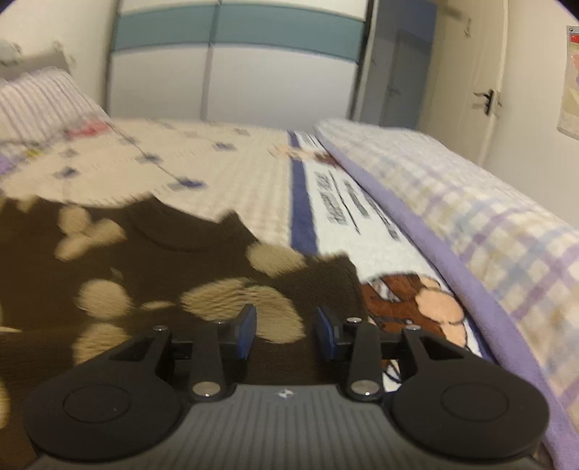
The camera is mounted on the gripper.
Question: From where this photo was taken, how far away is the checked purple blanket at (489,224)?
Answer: Around 0.246 meters.

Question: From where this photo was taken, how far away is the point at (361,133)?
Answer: Around 0.749 meters.

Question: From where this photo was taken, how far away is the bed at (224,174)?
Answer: Around 0.485 meters.

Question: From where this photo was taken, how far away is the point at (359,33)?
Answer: Around 1.165 meters.

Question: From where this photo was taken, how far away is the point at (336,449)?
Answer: Around 0.037 meters.

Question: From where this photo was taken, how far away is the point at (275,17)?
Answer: Around 1.127 meters.

